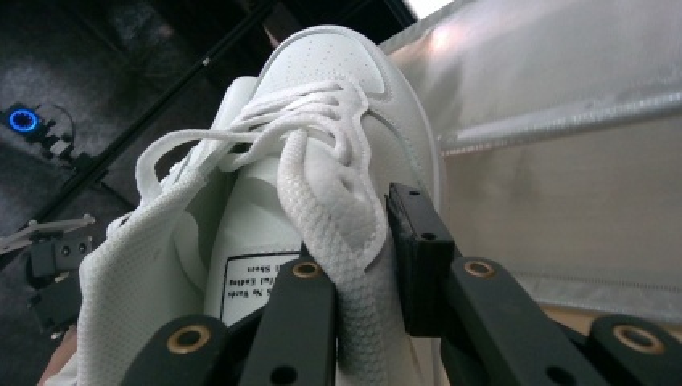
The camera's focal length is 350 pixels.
the point at (615, 195) distance from lens: 32.9 cm
the point at (74, 187) camera range: 105.4 cm
camera-to-point at (69, 79) distance: 111.2 cm
Euclidean the point at (47, 21)–the point at (110, 106): 29.1 cm
measured depth of the point at (53, 201): 101.2 cm
which nearer the point at (47, 21) or the point at (66, 296): The point at (66, 296)
the point at (110, 106) z-depth: 118.2 cm
the point at (615, 195) / the point at (53, 201) distance: 129.2 cm
